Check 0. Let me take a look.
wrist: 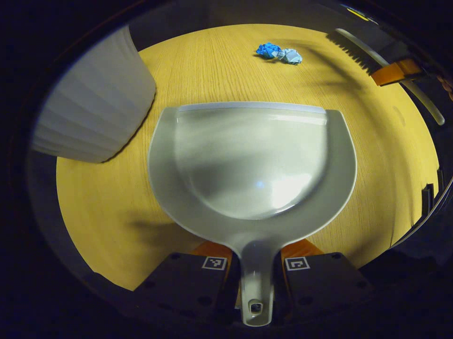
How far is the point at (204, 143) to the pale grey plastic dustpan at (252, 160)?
The segment joining the point at (204, 143) and the pale grey plastic dustpan at (252, 160) has a length of 49 mm.
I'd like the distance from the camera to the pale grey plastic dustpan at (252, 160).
Looking through the camera, the pale grey plastic dustpan at (252, 160) is about 133 mm away.
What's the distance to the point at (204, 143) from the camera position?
The point at (204, 143) sits 139 mm from the camera.
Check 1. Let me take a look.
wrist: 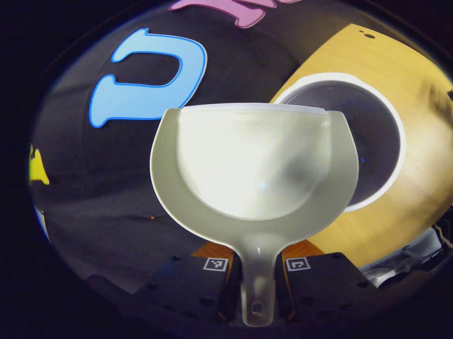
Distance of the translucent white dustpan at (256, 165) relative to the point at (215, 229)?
The distance separating the point at (215, 229) and the translucent white dustpan at (256, 165) is roughly 69 mm.
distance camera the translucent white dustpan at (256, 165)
The distance between the lens and the translucent white dustpan at (256, 165) is 125 mm.
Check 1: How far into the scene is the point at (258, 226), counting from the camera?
The camera's distance to the point at (258, 226) comes out to 113 mm.
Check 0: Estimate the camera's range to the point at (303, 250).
Looking through the camera, the point at (303, 250) is about 78 mm away.
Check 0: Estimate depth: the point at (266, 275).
Seen from the camera, the point at (266, 275) lies at a depth of 79 mm.
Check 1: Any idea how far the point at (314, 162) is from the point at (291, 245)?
As the crow flies, the point at (314, 162) to the point at (291, 245) is 83 mm.
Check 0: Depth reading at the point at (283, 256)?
The estimated depth of the point at (283, 256) from the camera is 75 mm.
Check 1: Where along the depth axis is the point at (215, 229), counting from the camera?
As far as I can tell, the point at (215, 229) is 109 mm from the camera.
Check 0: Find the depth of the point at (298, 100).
Seen from the camera, the point at (298, 100) lies at a depth of 150 mm.
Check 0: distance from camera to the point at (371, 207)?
The point at (371, 207) lies at roughly 121 mm from the camera.
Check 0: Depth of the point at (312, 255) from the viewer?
From the lens, the point at (312, 255) is about 72 mm away.
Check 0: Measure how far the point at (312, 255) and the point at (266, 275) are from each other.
The straight-line distance between the point at (312, 255) and the point at (266, 275) is 37 mm.
